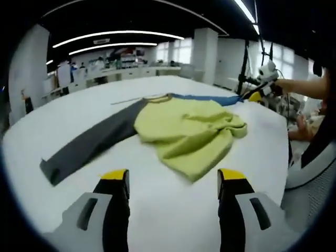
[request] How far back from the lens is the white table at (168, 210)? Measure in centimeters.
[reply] Around 11.2 centimeters.
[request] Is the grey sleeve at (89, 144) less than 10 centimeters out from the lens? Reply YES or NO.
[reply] NO
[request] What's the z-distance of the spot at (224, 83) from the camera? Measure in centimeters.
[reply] Around 441.4 centimeters.
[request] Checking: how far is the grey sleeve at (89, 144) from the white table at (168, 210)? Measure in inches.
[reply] 8.2 inches
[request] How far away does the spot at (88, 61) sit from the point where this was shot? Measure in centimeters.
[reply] That's 380.8 centimeters.
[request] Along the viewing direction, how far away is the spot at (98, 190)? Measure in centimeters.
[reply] The spot at (98, 190) sits about 6.2 centimeters away.
